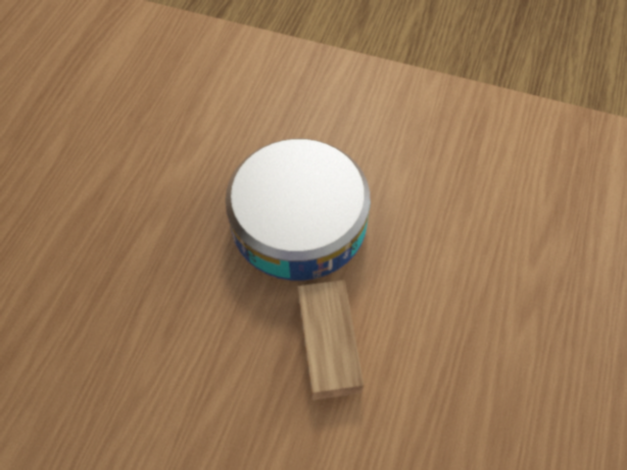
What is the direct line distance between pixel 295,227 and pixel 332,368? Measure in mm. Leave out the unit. 80
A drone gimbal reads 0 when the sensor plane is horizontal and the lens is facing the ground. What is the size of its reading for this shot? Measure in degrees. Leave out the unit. 29
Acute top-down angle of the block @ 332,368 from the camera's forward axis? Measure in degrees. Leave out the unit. 7
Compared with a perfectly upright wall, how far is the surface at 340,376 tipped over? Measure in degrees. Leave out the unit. 90
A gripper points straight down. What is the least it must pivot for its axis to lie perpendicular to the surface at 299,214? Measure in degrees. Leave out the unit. 0
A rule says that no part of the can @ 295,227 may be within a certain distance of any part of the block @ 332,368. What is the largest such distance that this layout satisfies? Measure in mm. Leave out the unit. 8
